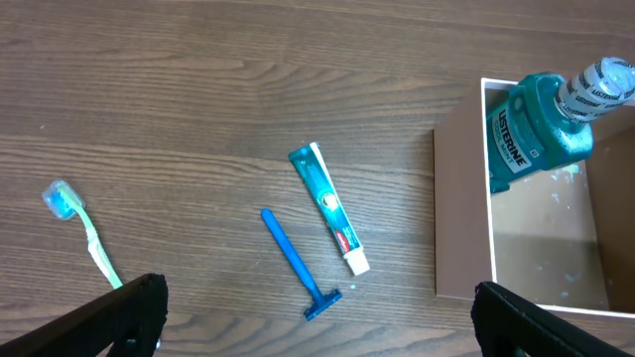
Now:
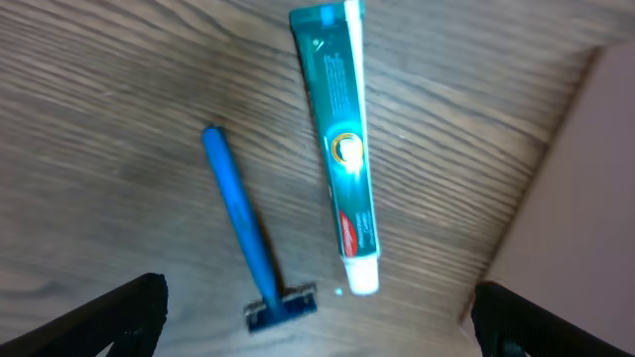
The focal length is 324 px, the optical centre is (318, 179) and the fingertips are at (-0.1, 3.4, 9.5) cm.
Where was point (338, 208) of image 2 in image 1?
[333, 230]
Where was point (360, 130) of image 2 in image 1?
[332, 190]
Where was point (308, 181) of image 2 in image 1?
[316, 226]
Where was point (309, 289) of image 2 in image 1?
[334, 286]
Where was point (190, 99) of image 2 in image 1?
[252, 201]
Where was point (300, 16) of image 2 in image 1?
[293, 154]
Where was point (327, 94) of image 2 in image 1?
[313, 180]
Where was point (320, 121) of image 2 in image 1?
[313, 193]
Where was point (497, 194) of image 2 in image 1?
[420, 208]
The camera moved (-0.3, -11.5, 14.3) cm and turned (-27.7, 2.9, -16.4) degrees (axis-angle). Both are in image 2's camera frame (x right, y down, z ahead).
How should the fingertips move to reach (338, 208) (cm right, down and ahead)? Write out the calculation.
In image 1: (333, 230)
Lens distortion: small
With the camera's turn undone = (333, 230) rotated by (27.7, -2.9, 16.4) degrees = (324, 71)
Shift in y = 71 − 208 = -137 px
Pixels from centre = 71 − 179 = -108 px
Depth = (focal length × move down − pixels from centre × move ahead) / shift = (324 × (-11.5) − (-108) × 14.3) / (-137) = (-3726 − (-1544.4)) / (-137) = -2181.6 / (-137) = 15.9 cm
Right of the camera = (x − centre x) × depth / focal length = (338 − 318) × 15.9 / 324 = 1.0 cm
Down from the camera = (y − centre y) × depth / focal length = (208 − 179) × 15.9 / 324 = 1.4 cm
Offset = (right, down, depth) − fingertips = (1.0, 1.4, 15.9) − (-0.1, 3.4, 9.5) = (1.1, -2.0, 6.4) cm
Is that point where the fingertips would close? no
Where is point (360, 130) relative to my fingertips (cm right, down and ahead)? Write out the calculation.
In image 1: (332, 190)
Lens distortion: small
With the camera's turn undone = (332, 190) rotated by (27.7, -2.9, 16.4) degrees = (336, 27)
Shift in y = 27 − 130 = -103 px
Pixels from centre = 27 − 179 = -152 px
Depth = (focal length × move down − pixels from centre × move ahead) / shift = (324 × (-11.5) − (-152) × 14.3) / (-103) = (-3726 − (-2173.6)) / (-103) = -1552.4 / (-103) = 15.1 cm
Right of the camera = (x − centre x) × depth / focal length = (360 − 318) × 15.1 / 324 = 2.0 cm
Down from the camera = (y − centre y) × depth / focal length = (130 − 179) × 15.1 / 324 = -2.3 cm
Offset = (right, down, depth) − fingertips = (2.0, -2.3, 15.1) − (-0.1, 3.4, 9.5) = (2.1, -5.7, 5.6) cm
Is that point where the fingertips would close? no
